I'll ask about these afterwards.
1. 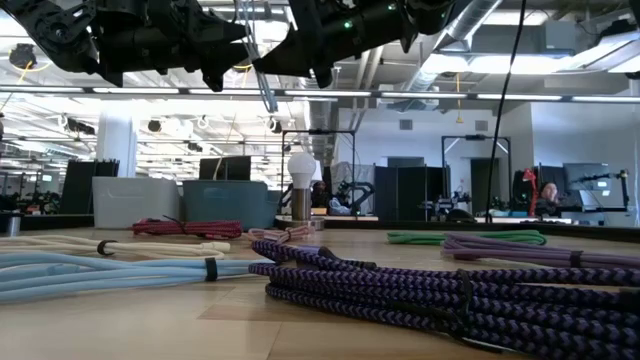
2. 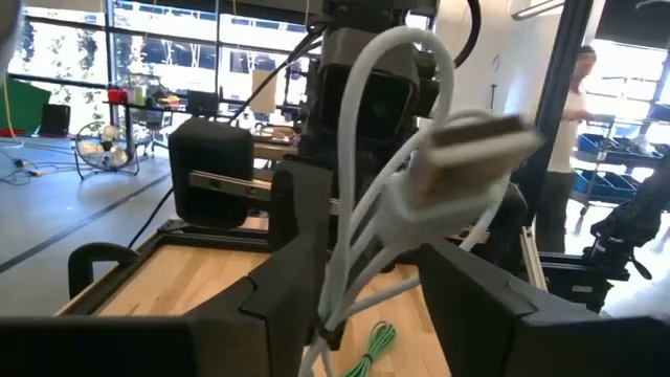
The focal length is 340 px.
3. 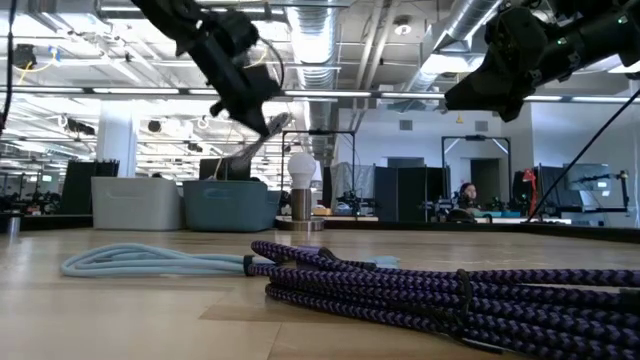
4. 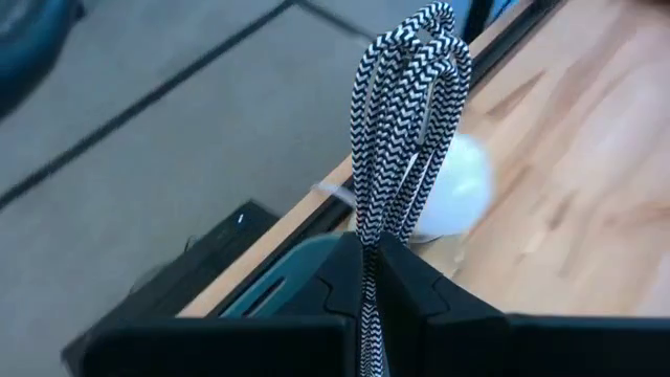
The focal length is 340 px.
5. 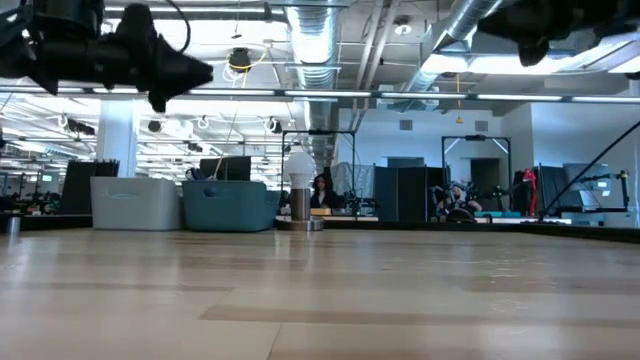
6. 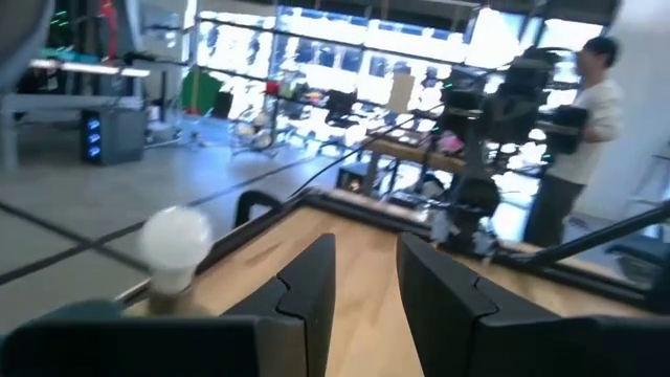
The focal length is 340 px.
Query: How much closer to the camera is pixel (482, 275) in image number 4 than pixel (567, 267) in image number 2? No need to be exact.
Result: 44 centimeters
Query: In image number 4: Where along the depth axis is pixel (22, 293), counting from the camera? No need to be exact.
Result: 126 centimeters
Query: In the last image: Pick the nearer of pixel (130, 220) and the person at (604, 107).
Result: The person at (604, 107)
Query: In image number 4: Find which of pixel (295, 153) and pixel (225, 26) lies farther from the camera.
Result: Pixel (225, 26)
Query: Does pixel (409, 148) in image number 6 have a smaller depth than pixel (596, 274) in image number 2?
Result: No
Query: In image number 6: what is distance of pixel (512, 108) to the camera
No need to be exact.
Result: 45 centimeters
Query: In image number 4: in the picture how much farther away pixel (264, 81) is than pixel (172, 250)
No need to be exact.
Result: 37 centimeters
